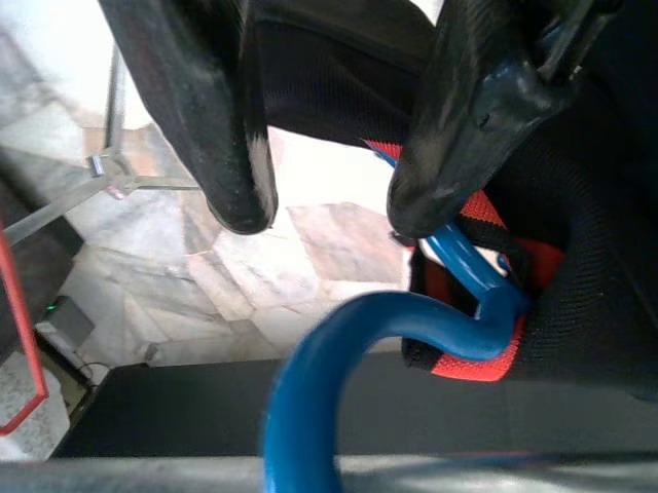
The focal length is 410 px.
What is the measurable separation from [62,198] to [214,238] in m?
0.455

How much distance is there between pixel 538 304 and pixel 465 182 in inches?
1.76

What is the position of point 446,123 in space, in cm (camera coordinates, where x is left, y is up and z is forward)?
(-1.9, 2.1, 6.5)

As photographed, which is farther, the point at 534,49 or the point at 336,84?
the point at 336,84

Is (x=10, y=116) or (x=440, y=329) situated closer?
(x=440, y=329)

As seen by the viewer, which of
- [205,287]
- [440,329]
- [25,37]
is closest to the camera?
[440,329]

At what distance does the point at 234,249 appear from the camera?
1.091 meters

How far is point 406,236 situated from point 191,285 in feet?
3.980

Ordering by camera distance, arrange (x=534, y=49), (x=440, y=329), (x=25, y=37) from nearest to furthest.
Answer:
(x=534, y=49) → (x=440, y=329) → (x=25, y=37)

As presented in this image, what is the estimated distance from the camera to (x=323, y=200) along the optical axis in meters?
0.953

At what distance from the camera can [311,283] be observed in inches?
43.49

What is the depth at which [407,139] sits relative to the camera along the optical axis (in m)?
0.083

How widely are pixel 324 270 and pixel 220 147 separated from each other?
3.305 feet

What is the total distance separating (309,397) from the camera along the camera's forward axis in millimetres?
63

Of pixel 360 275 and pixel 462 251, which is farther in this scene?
pixel 360 275

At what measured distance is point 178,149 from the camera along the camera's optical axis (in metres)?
0.065

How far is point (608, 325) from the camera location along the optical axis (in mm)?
90

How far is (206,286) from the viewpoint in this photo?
120.6 centimetres

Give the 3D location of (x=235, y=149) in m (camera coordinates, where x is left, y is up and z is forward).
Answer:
(0.014, 0.016, 0.063)

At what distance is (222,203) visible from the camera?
0.256ft

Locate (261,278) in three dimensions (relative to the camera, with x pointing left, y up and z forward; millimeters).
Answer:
(187, -71, 1134)

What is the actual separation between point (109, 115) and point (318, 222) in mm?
484
